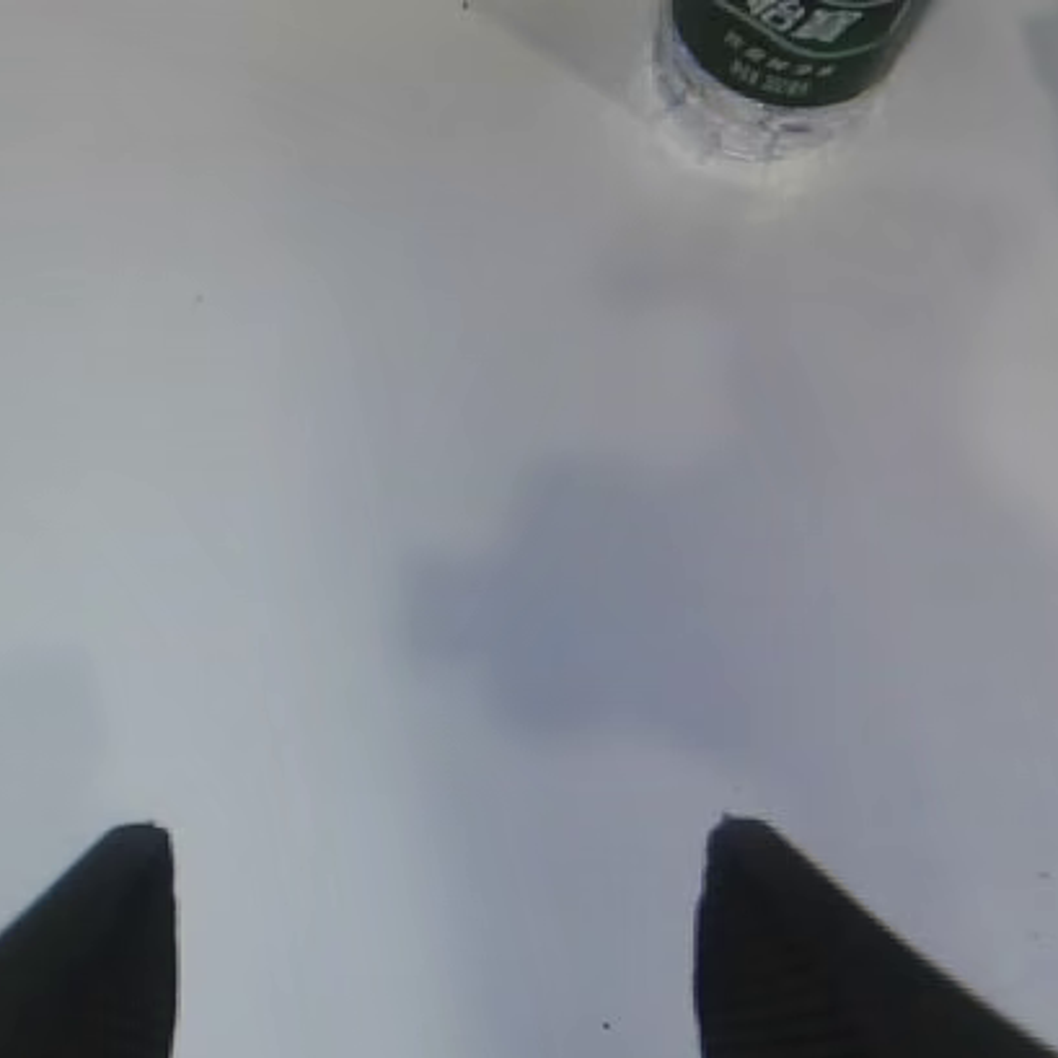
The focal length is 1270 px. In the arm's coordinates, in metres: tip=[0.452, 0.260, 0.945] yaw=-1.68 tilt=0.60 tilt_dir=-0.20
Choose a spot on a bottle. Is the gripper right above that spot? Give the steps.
Bottle: pixel (766, 78)
Going straight down, the gripper lands at: (380, 894)
Gap right in the picture ≈ 0.086 m
Gap up in the picture ≈ 0.185 m
Picture right, in the arm's axes = (cos(yaw), sin(yaw)) = (cos(-1.68), sin(-1.68)) = (-0.109, -0.994)
Picture up, in the arm's axes = (-sin(yaw), cos(yaw)) = (0.994, -0.109)
Move = gap right * picture right + gap up * picture up = 0.086 * (-0.109, -0.994) + 0.185 * (0.994, -0.109) = (0.175, -0.106) m
New position = tip + move = (0.452, 0.260) + (0.175, -0.106) = (0.627, 0.154) m
Length of the move = sqrt(0.175^2 + (-0.106)^2) = 0.205 m
Lined up (within 0.02 m)? 0.205 >= 0.02, so no
